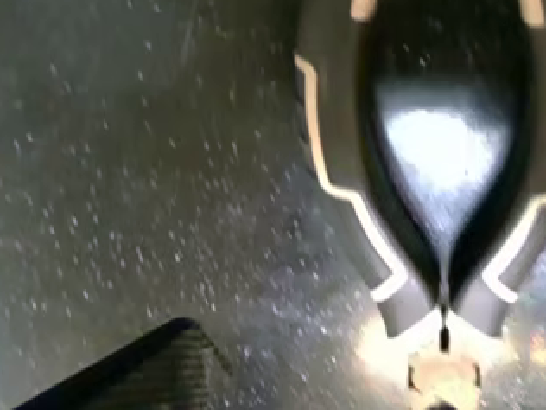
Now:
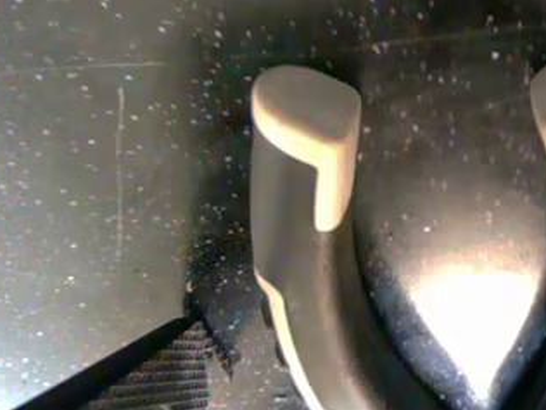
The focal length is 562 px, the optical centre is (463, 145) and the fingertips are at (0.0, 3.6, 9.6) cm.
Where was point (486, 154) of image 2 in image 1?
[472, 5]
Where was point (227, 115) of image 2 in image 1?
out of view
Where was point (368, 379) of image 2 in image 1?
[364, 170]
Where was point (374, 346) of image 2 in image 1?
[369, 150]
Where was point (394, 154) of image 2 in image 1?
out of view
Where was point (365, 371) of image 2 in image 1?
[363, 161]
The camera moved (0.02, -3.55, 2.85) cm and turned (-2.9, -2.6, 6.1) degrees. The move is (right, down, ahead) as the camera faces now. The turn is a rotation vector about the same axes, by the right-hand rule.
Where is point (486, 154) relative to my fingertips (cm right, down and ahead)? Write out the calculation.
Same point in image 1: (472, 5)
Lens distortion: small
Without the rotation = (472, 5) rotated by (2.9, 2.6, -6.1) degrees = (481, -27)
Parallax in y = -27 - 154 = -181 px
Pixels from centre = -27 - 145 = -172 px
Depth = (focal length * move down - pixels from centre * move ahead) / parallax = (562 * (-3.55) - (-172) * 2.85) / (-181) = (-1995.1 - (-490.2)) / (-181) = -1504.9 / (-181) = 8.3 cm
Right of the camera = (x - centre x) * depth / focal length = (486 - 463) * 8.3 / 562 = 0.3 cm
Down from the camera = (y - centre y) * depth / focal length = (154 - 145) * 8.3 / 562 = 0.1 cm
From the fingertips = (right, down, depth) - fingertips = (0.3, 0.1, 8.3) - (0.0, 3.6, 9.6) = (0.3, -3.5, -1.3) cm
Between the fingers? no
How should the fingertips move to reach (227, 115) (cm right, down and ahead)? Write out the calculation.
Same point in image 1: out of view, so can't triangulate
Depth: about 7.8 cm
Right of the camera = (x - centre x) * depth / focal length = (227 - 463) * 7.8 / 562 = -3.3 cm
Down from the camera = (y - centre y) * depth / focal length = (115 - 145) * 7.8 / 562 = -0.4 cm
From the fingertips = (right, down, depth) - fingertips = (-3.3, -0.4, 7.8) - (0.0, 3.6, 9.6) = (-3.3, -4.0, -1.8) cm
Between the fingers? no
